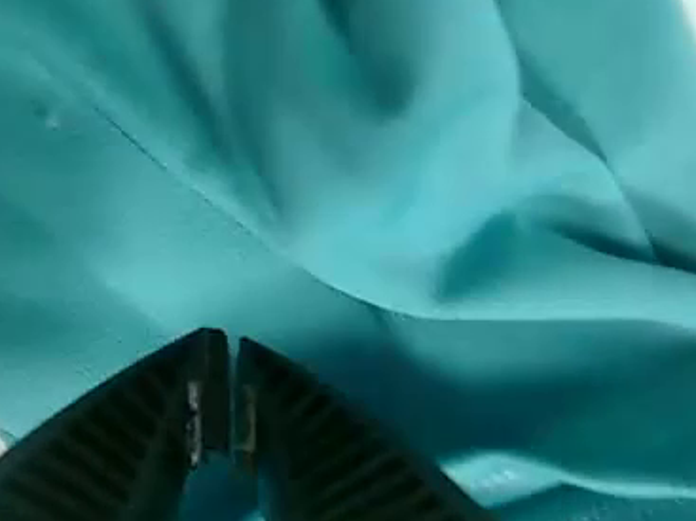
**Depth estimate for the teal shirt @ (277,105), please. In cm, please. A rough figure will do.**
15

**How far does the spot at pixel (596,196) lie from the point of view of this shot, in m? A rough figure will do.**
0.16

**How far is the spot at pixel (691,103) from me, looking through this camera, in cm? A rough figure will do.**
16

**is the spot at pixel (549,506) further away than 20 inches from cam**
No.

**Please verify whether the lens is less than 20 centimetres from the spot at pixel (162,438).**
Yes.

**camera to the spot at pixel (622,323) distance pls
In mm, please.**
172

